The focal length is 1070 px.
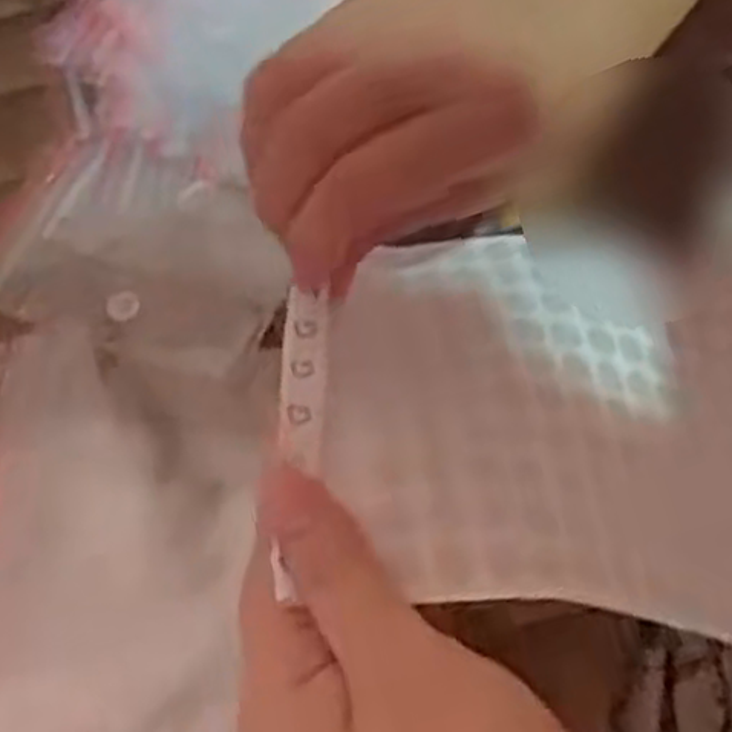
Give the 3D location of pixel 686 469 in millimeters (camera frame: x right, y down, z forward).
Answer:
(91, 29, 309)

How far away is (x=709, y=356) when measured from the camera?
1.085 ft

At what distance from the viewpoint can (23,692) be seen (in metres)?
0.287

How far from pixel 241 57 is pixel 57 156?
74mm

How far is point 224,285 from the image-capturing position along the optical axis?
13.82 inches

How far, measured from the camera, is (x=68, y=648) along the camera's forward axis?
293 mm

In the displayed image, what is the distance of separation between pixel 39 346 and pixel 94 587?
0.081 m

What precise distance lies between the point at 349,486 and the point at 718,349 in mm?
143

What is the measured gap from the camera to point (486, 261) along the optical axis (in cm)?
32.6

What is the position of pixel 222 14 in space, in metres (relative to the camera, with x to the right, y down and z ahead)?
(-0.053, -0.130, 0.383)

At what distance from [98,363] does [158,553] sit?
0.066 meters

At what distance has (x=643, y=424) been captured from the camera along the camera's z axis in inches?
11.96

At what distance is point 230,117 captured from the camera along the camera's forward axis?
0.372 m

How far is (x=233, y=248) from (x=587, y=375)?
129 millimetres

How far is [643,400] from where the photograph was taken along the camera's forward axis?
1.009 feet

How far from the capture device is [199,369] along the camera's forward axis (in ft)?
1.109

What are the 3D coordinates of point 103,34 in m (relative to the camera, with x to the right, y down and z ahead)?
(-0.096, -0.121, 0.379)

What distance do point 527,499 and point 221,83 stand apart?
196 millimetres
